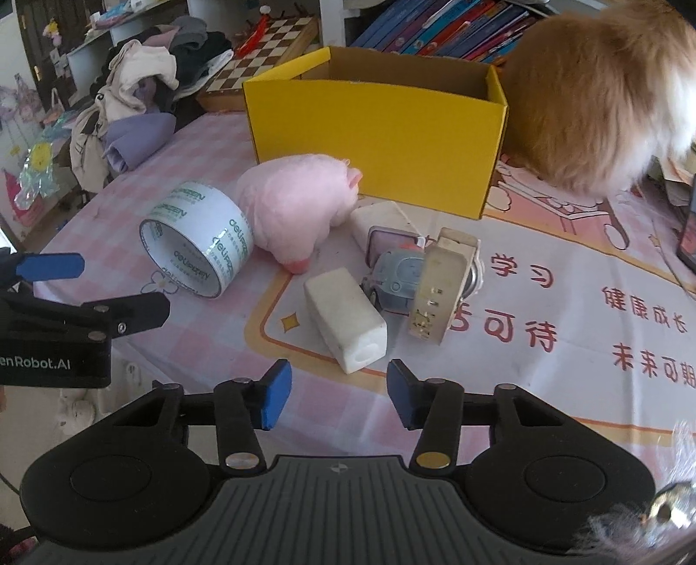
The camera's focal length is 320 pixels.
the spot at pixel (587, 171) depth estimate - 28.4 centimetres
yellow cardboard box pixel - (374, 131)
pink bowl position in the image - not in view
